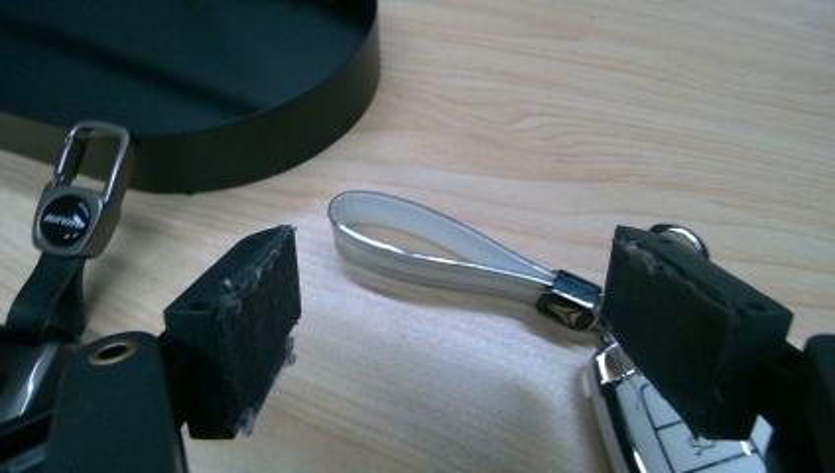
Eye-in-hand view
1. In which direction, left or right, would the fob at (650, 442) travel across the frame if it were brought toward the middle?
left
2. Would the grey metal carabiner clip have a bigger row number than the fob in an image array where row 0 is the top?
no
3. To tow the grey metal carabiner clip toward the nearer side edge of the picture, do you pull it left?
yes
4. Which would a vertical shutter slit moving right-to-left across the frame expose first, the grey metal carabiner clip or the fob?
the fob
